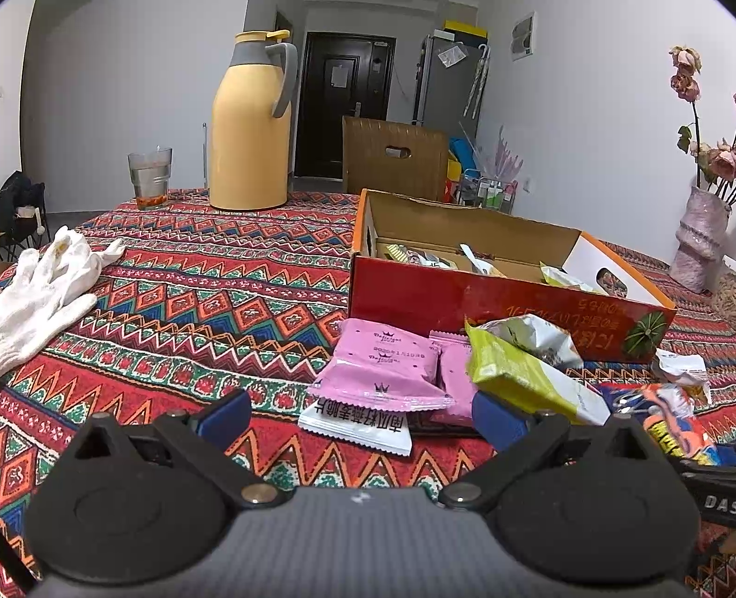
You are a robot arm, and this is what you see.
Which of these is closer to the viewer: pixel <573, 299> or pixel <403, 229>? pixel <573, 299>
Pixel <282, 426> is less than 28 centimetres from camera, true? yes
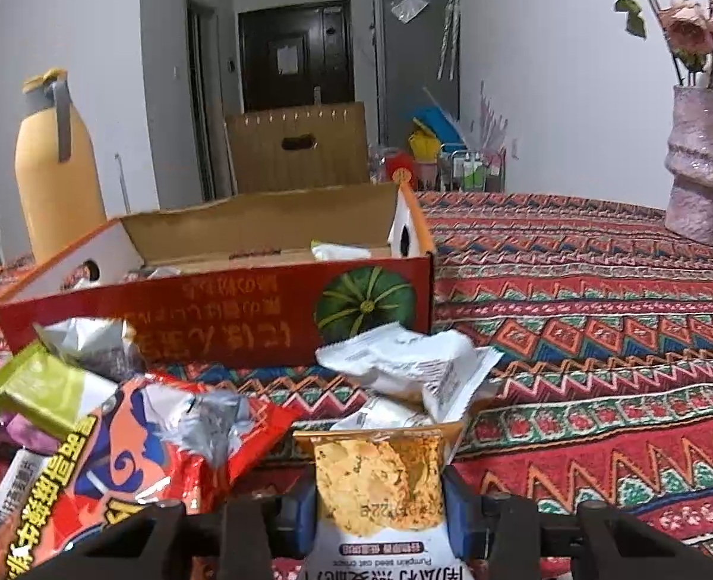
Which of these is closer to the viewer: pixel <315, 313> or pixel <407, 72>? pixel <315, 313>
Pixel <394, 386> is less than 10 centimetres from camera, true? no
